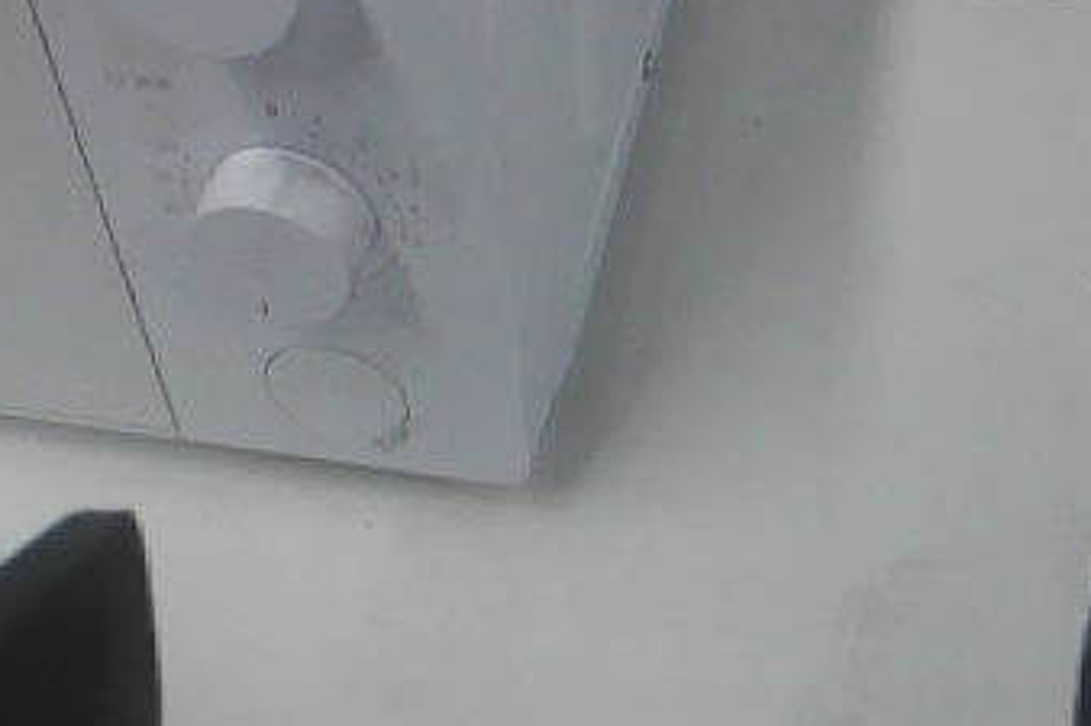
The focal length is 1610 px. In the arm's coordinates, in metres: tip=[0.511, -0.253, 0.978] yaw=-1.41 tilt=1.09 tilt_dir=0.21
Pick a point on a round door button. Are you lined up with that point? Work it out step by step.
Round door button: pixel (340, 398)
Spot straight below the gripper: below the picture
Gap right in the picture ≈ -0.077 m
Gap up in the picture ≈ 0.165 m
Picture right, in the arm's axes = (cos(yaw), sin(yaw)) = (cos(-1.41), sin(-1.41)) = (0.160, -0.987)
Picture up, in the arm's axes = (-sin(yaw), cos(yaw)) = (0.987, 0.160)
Move = gap right × picture right + gap up × picture up = -0.077 × (0.160, -0.987) + 0.165 × (0.987, 0.160) = (0.151, 0.102) m
Goal = tip + move = (0.511, -0.253) + (0.151, 0.102) = (0.662, -0.151) m
Distance to move = √(0.151² + 0.102²) = 0.182 m
Lined up (within 0.02 m)? 0.182 ≥ 0.02, so no
